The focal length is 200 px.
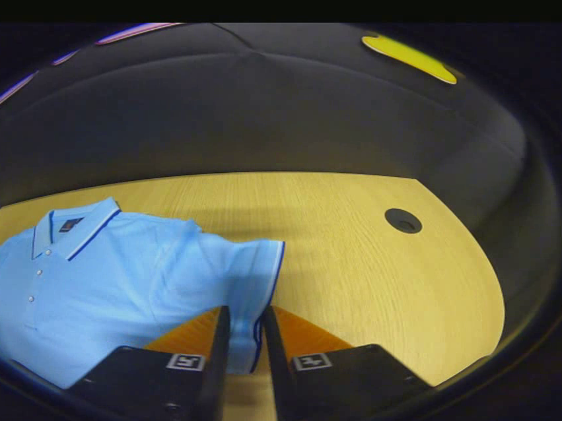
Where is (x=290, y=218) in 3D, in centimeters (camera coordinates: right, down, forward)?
(1.1, 0.9, 22.3)

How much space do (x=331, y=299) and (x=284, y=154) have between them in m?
0.240

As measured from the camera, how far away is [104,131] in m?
0.179

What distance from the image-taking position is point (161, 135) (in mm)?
228

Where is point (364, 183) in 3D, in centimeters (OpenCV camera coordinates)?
(14.1, -5.4, 30.9)

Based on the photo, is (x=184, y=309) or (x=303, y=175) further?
(x=303, y=175)

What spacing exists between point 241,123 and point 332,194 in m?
0.164

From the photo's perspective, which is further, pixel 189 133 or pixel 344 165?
pixel 344 165

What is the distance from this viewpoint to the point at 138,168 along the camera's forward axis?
0.269m

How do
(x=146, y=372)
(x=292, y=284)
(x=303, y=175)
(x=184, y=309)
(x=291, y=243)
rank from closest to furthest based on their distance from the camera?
1. (x=146, y=372)
2. (x=184, y=309)
3. (x=292, y=284)
4. (x=291, y=243)
5. (x=303, y=175)

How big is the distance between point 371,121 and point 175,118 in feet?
0.903

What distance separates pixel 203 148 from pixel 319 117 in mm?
175

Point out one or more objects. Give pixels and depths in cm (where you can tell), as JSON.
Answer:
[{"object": "shirt", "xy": [112, 274]}, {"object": "wall", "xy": [244, 115], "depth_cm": 23.1}]

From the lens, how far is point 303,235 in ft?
0.668

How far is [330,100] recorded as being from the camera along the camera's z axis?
21.6 centimetres

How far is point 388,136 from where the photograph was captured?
0.265 meters

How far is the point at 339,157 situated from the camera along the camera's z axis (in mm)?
312

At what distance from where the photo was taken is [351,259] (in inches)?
7.21
